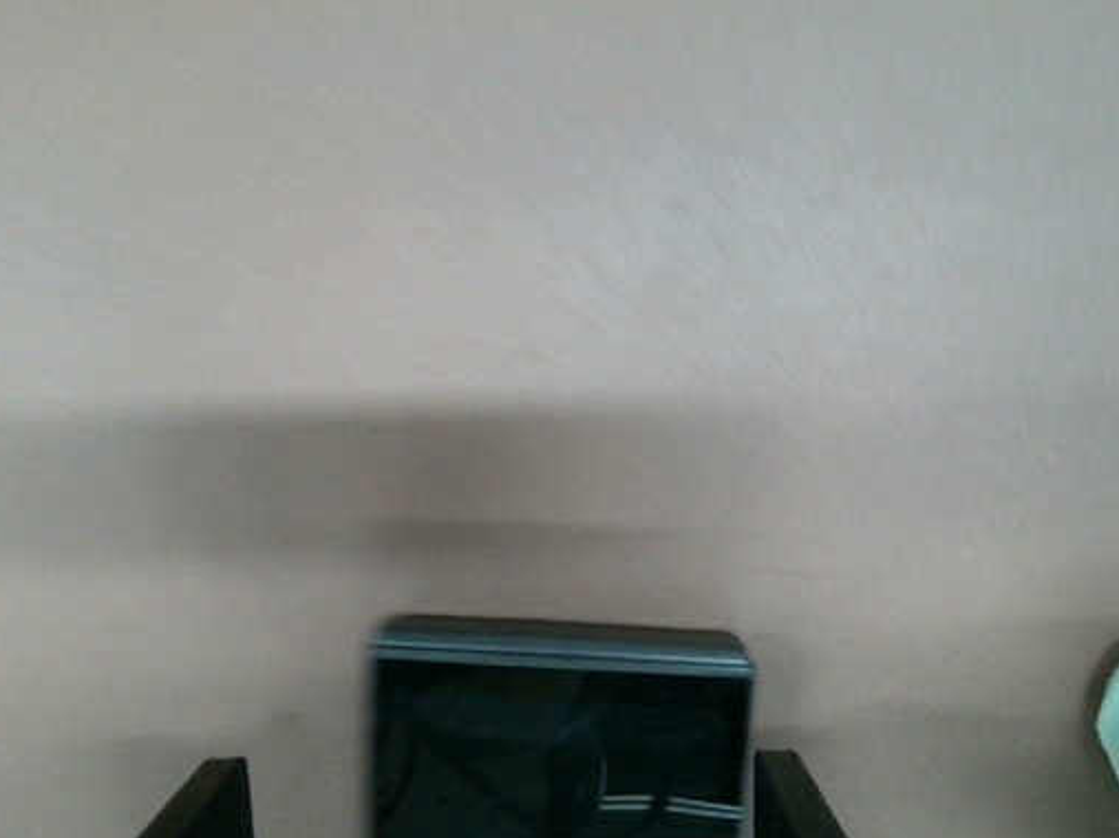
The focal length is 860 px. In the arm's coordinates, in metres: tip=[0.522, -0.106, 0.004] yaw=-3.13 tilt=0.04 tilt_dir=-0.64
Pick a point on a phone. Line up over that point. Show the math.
Phone: at (557, 777)
Where the gripper would land: (502, 770)
Gap right in the picture: about 0.011 m
Gap up in the picture: about 0.000 m
Picture right, in the arm's axes = (cos(yaw), sin(yaw)) = (cos(-3.13), sin(-3.13)) = (-1.000, -0.012)
Picture up, in the arm's axes = (-sin(yaw), cos(yaw)) = (0.012, -1.000)
Move = gap right * picture right + gap up * picture up = 0.011 * (-1.000, -0.012) + 0.000 * (0.012, -1.000) = (-0.011, 0.000) m
Target = tip + move = (0.522, -0.106) + (-0.011, 0.000) = (0.511, -0.106) m
Distance to move = sqrt((-0.011)^2 + 0.000^2) = 0.011 m
Lined up to begin with (within 0.02 m)? 0.011 < 0.02, so yes
